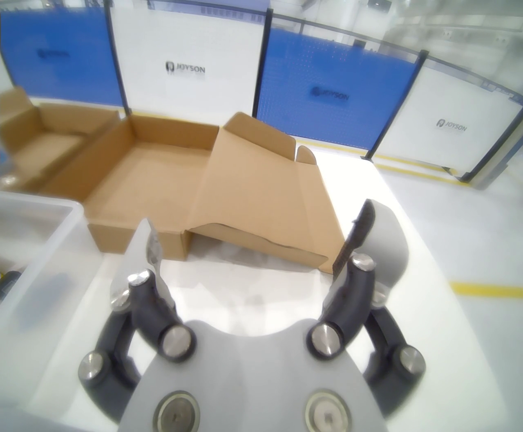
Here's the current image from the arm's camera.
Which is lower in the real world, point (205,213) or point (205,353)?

Point (205,213).

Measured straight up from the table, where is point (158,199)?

0.0 inches.

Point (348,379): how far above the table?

8.2 inches.

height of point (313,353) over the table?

8.1 inches.

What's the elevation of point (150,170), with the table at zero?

0.0 inches.

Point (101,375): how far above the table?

7.3 inches.

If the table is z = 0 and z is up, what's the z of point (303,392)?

8.1 inches.

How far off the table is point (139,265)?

7.4 inches.

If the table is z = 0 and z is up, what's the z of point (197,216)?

2.7 inches.

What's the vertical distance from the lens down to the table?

10.7 inches.

